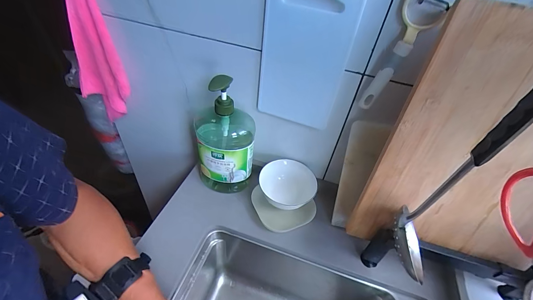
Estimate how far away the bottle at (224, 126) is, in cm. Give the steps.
Opposite edges: (224, 75), (224, 192)
Actual size: about 24.5 cm
Size in the image = 192 - 75 = 117 px
Focal length: about 250 px
Depth = focal length * actual size / size in the image = 250 * 24.5 / 117 = 52.4 cm
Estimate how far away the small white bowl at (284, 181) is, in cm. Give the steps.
Opposite edges: (259, 184), (317, 184)
Actual size: about 13.3 cm
Size in the image = 317 - 259 = 58 px
Depth = focal length * actual size / size in the image = 250 * 13.3 / 58 = 57.3 cm
